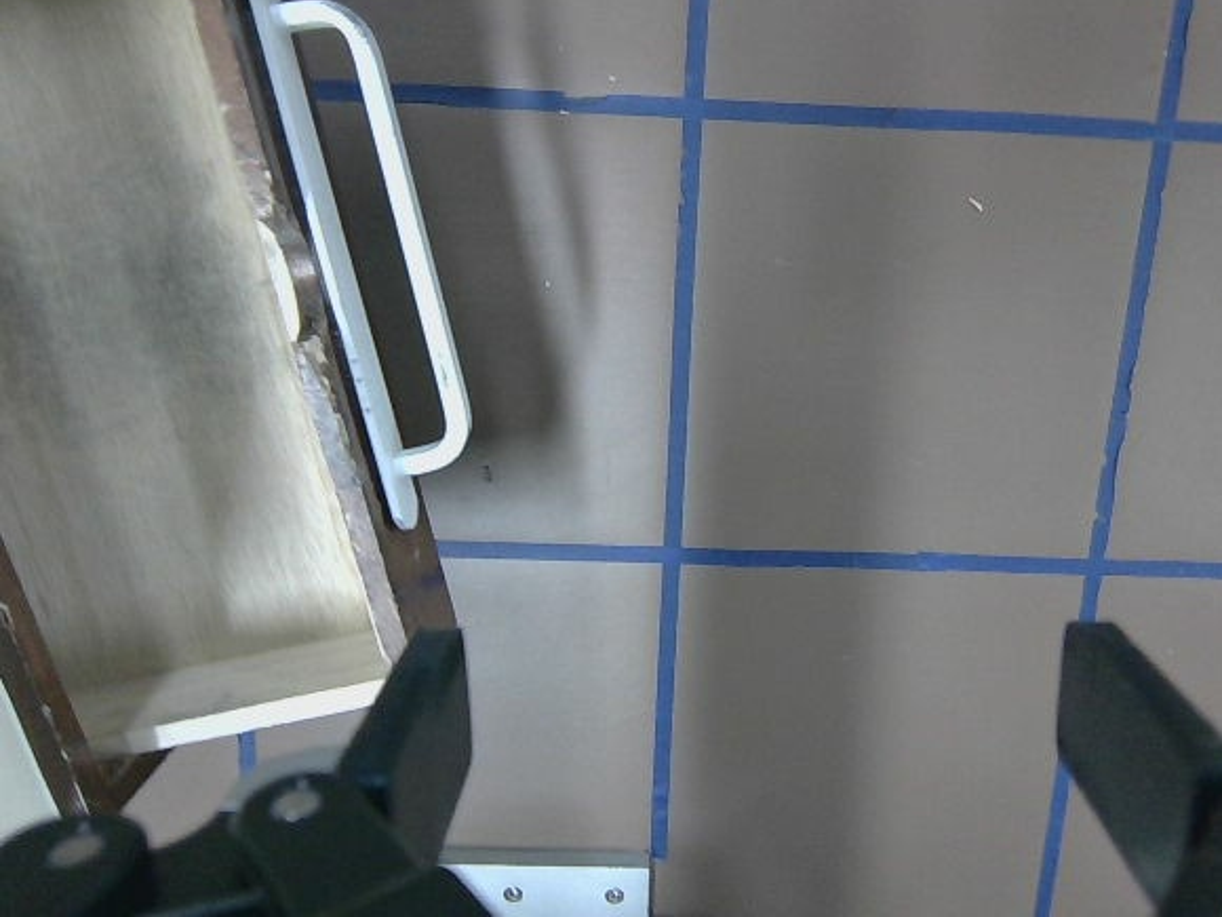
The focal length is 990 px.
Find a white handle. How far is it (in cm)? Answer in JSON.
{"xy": [279, 20], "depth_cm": 32.4}
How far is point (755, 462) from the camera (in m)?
0.530
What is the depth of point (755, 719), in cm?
56.8
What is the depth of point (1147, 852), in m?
0.117
